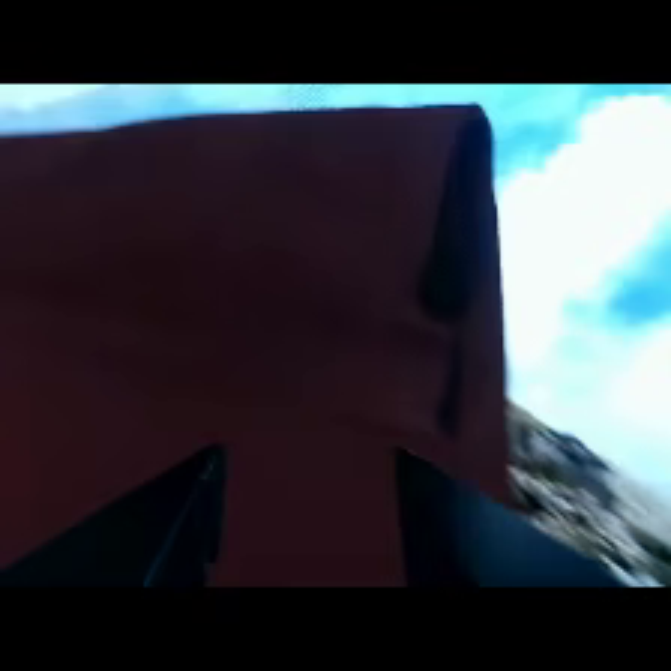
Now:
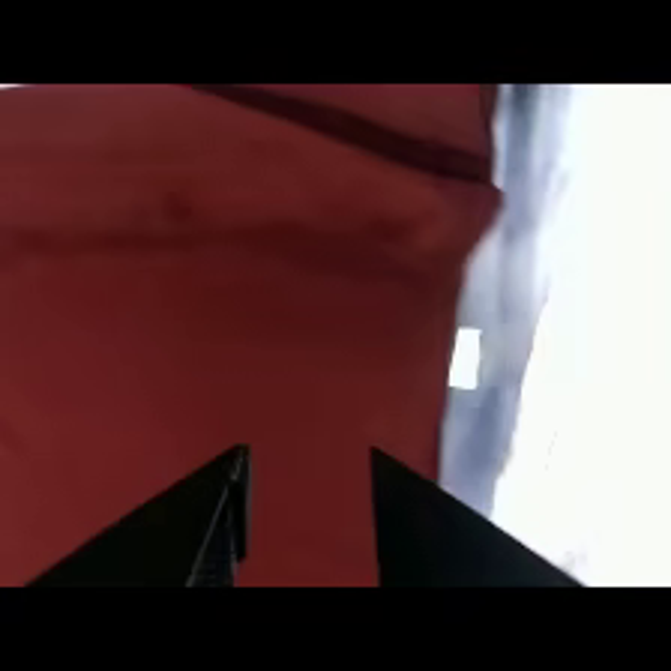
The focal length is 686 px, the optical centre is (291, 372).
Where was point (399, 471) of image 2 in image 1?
on the gripper
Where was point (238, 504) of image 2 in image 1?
on the gripper
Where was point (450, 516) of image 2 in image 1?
on the gripper
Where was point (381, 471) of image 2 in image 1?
on the gripper
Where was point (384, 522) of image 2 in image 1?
on the gripper
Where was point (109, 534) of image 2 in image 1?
on the gripper
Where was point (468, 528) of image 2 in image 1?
on the gripper
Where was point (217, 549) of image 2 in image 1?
on the gripper
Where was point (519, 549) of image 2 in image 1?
on the gripper
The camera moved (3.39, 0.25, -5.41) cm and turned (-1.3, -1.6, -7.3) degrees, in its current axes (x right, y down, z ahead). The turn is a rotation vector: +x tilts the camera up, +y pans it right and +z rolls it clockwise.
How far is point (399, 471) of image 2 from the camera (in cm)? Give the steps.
In image 1: it moves with the camera, so can't triangulate
Depth by eye ≈ 14.6 cm
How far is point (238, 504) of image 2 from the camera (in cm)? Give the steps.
In image 1: it moves with the camera, so can't triangulate
Depth by eye ≈ 14.8 cm
